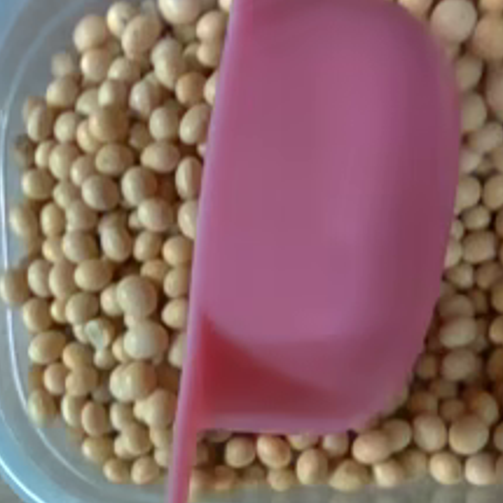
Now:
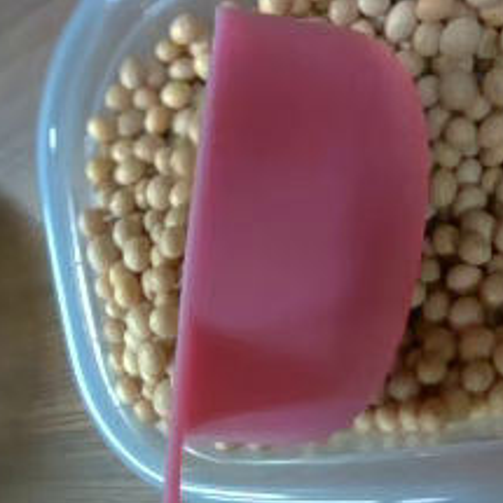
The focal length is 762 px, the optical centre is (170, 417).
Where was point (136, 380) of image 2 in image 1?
[32, 394]
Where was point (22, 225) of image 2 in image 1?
out of view
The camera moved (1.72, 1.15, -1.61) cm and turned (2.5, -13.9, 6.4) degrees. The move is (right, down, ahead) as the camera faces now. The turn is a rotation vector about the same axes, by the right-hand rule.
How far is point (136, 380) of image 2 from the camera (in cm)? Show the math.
Match in image 1: (32, 394)
Lens distortion: small
Corrected for the turn = (32, 394) rotated by (-2.5, 13.9, -6.4) degrees = (218, 432)
Shift in x = 218 − 136 = 82 px
Pixels from centre = 218 − 170 = 48 px
Depth = (focal length × move right − pixels from centre × move ahead) ÷ shift = (762 × 1.72 − 48 × (-1.61)) ÷ 82 = (1310.64 − (-77.28)) ÷ 82 = 1387.92 ÷ 82 = 16.9 cm
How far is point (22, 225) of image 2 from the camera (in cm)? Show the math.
Match in image 1: out of view, so can't triangulate
Depth ≈ 29.3 cm
